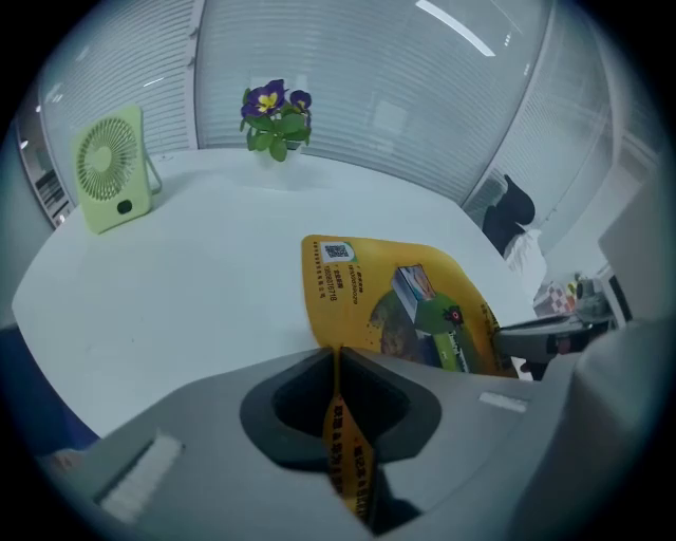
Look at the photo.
The estimated distance from the surface at (438, 357) to the surface at (242, 174) is 38.2 centimeters.
The estimated distance from the surface at (408, 162) to the surface at (395, 126) is 12.8 centimeters.
The estimated distance from the surface at (373, 360) to the surface at (385, 222) is 20.3 centimeters.
In this image, the depth of the surface at (395, 126) is roughly 36.3 centimeters.
The camera is separated from the surface at (242, 174) by 23.8 centimeters.
Seen from the camera, of the surface at (483, 261) and the surface at (408, 162) the further one is the surface at (408, 162).
In this photo, of the surface at (438, 357) and the surface at (373, 360), the one closer to the camera is the surface at (373, 360).
The surface at (385, 222) sits 23.6 centimeters from the camera.
